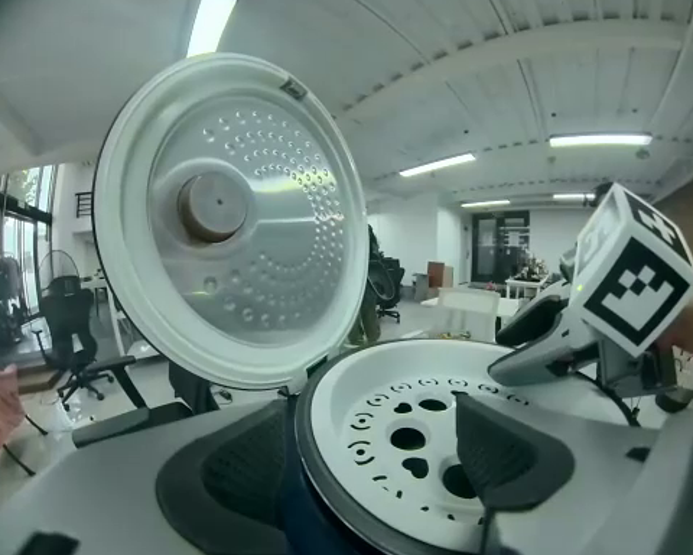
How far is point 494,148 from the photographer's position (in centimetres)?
274.6

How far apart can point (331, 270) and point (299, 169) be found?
0.11 meters

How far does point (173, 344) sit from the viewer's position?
95 millimetres

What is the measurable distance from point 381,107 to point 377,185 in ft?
9.30

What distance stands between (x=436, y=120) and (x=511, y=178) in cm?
272.2

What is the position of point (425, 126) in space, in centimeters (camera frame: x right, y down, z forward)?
(100.1, -206.8, 253.1)

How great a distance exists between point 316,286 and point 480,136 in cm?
364.5

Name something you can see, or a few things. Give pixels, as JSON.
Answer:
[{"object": "tray", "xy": [406, 405]}]

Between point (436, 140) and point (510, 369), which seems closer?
point (510, 369)

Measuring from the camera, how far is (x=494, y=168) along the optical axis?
135.48 inches

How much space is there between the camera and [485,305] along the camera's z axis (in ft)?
4.11

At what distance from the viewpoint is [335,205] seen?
0.830 feet

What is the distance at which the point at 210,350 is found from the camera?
0.11 meters

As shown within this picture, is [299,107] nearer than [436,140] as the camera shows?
Yes

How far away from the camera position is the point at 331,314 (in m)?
0.23

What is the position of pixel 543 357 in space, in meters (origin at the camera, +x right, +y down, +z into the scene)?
(0.150, 0.059, 0.120)

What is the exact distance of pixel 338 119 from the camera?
245.0 cm

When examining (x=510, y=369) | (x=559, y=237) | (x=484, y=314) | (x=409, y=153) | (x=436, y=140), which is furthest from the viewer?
(x=559, y=237)
